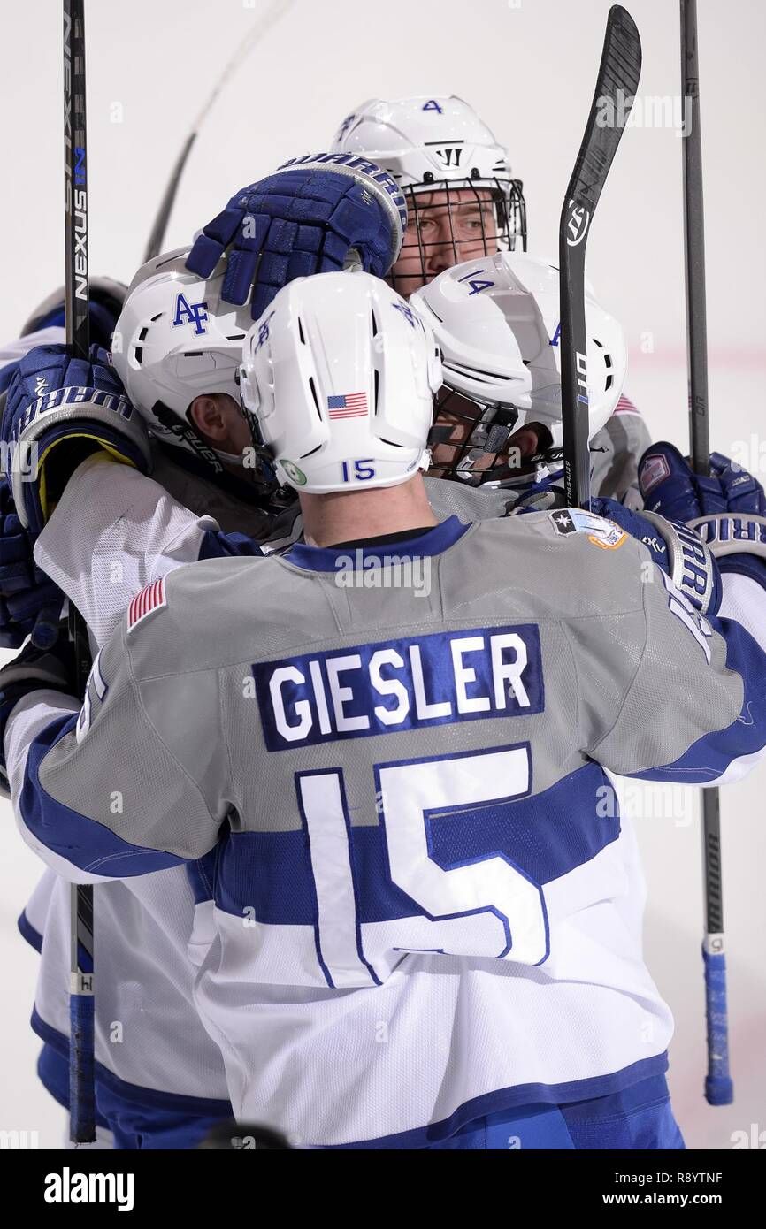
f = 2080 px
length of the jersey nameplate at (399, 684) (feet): 1.0
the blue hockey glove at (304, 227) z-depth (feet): 8.3
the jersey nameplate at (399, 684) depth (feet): 7.4
